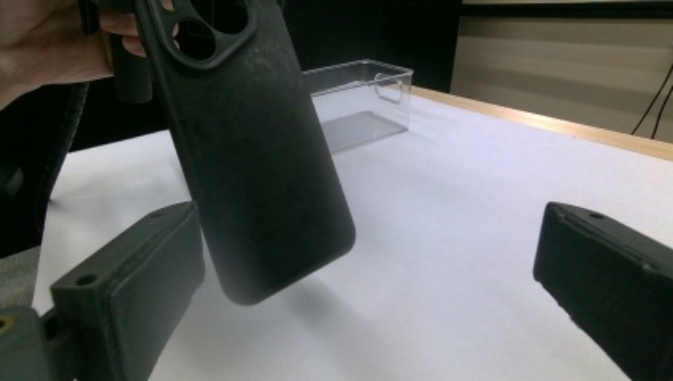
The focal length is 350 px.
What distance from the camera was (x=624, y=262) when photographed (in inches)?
2.62

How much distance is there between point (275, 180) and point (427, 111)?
383mm

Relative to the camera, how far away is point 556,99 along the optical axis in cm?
139.5

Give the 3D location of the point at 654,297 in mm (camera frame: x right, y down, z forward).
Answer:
(57, 19, 61)

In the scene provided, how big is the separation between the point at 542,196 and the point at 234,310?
0.850ft

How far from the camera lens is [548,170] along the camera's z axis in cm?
32.5

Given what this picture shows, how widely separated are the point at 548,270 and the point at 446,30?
4.630ft

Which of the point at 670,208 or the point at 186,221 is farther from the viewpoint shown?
the point at 670,208

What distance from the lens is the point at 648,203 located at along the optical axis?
0.880 feet

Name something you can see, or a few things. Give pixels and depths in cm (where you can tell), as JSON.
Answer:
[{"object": "case", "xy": [254, 159], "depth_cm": 15.2}, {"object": "clear box", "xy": [361, 102]}]

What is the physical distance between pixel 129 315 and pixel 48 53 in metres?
0.244

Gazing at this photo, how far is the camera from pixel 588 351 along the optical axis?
0.559ft

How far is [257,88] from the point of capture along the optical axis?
0.514ft

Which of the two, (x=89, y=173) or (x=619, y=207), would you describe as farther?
(x=89, y=173)

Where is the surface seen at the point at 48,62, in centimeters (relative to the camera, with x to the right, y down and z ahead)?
(-18.6, -8.3, 22.2)

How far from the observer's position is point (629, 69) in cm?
117.8

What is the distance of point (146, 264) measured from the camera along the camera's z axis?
0.065m

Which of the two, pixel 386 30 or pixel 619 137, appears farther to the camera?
pixel 386 30
